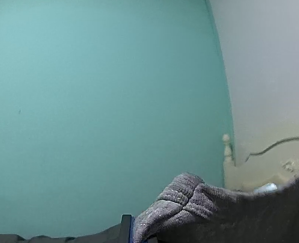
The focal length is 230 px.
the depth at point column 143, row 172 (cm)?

151.4 centimeters

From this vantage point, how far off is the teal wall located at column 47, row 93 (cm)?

133.3 centimeters

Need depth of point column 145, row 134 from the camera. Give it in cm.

154.3 centimeters

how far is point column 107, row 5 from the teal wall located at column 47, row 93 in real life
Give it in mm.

773 millimeters

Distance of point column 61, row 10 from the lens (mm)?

1384 millimeters

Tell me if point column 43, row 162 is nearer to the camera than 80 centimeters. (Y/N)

N

